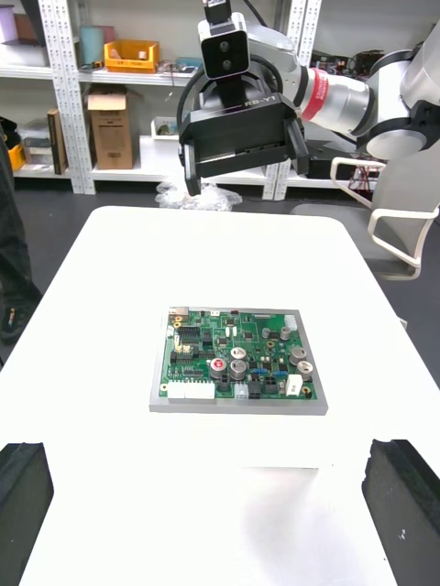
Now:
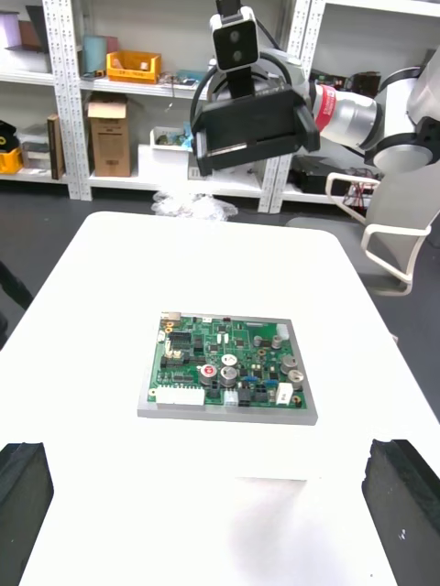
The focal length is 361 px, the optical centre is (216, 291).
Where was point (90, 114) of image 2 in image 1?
[90, 107]
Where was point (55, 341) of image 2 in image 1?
[66, 338]
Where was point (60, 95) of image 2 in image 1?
[59, 89]
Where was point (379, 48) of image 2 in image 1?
[383, 25]
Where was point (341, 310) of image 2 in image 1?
[349, 298]
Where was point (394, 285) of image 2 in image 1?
[402, 269]
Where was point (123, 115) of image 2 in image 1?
[123, 107]
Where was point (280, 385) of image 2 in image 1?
[290, 376]
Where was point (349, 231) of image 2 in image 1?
[355, 216]
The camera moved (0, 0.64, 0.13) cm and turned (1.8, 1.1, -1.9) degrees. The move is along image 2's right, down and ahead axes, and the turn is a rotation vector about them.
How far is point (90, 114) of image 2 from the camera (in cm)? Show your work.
In image 1: (90, 107)
Lens distortion: small
With the camera's turn undone = (90, 107) rotated by (-1.8, -1.1, 1.9) degrees = (90, 116)
Disparity in y = 116 - 114 = 2 px, too small to triangulate
Depth by eye ≈ 224.7 cm
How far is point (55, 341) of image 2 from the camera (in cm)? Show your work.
In image 1: (66, 338)
Lens distortion: small
With the camera's turn undone = (66, 338) rotated by (-1.8, -1.1, 1.9) degrees = (55, 345)
Disparity in y = 345 - 341 = 4 px, too small to triangulate
Depth by eye ≈ 63.7 cm
